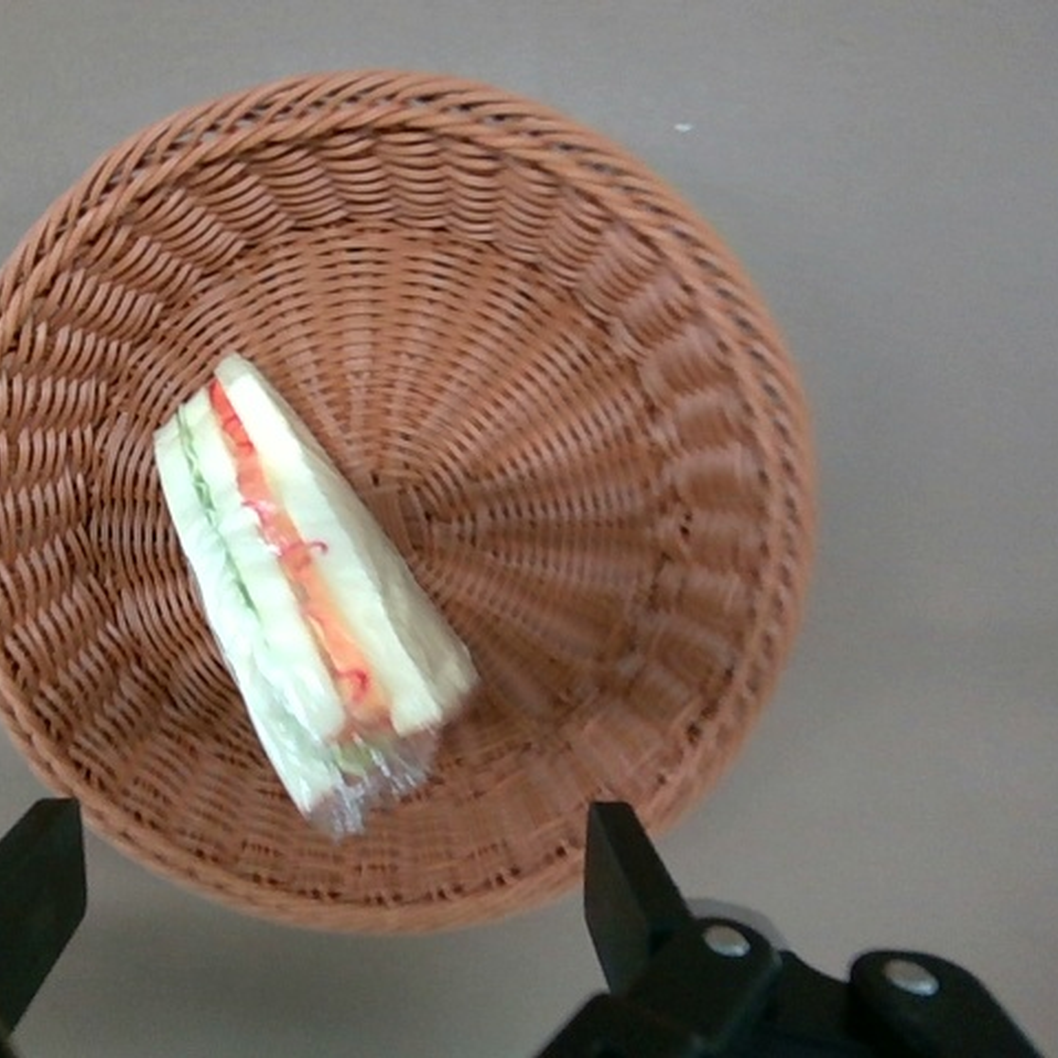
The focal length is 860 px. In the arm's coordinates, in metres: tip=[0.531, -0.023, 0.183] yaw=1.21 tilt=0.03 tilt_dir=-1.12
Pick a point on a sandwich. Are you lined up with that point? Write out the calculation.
Sandwich: at (314, 607)
Where the gripper would land: (362, 693)
Error right in the image ≈ -0.015 m
Error up in the image ≈ 0.018 m
Image right, in the arm's axes = (cos(yaw), sin(yaw)) = (cos(1.21), sin(1.21)) = (0.353, 0.936)
Image up, in the arm's axes = (-sin(yaw), cos(yaw)) = (-0.936, 0.353)
Move = error right * image right + error up * image up = -0.015 * (0.353, 0.936) + 0.018 * (-0.936, 0.353) = (-0.022, -0.008) m
Goal = tip + move = (0.531, -0.023) + (-0.022, -0.008) = (0.509, -0.031) m
Distance to move = sqrt((-0.022)^2 + (-0.008)^2) = 0.023 m
Lined up (within 0.02 m)? 0.023 >= 0.02, so no
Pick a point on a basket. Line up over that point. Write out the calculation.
Basket: at (576, 441)
Where the gripper would land: (362, 693)
Error right in the image ≈ 0.073 m
Error up in the image ≈ 0.058 m
Image right, in the arm's axes = (cos(yaw), sin(yaw)) = (cos(1.21), sin(1.21)) = (0.353, 0.936)
Image up, in the arm's axes = (-sin(yaw), cos(yaw)) = (-0.936, 0.353)
Move = error right * image right + error up * image up = 0.073 * (0.353, 0.936) + 0.058 * (-0.936, 0.353) = (-0.029, 0.089) m
Goal = tip + move = (0.531, -0.023) + (-0.029, 0.089) = (0.502, 0.066) m
Distance to move = sqrt((-0.029)^2 + 0.089^2) = 0.094 m
Lined up to begin with (within 0.02 m)? 0.094 >= 0.02, so no
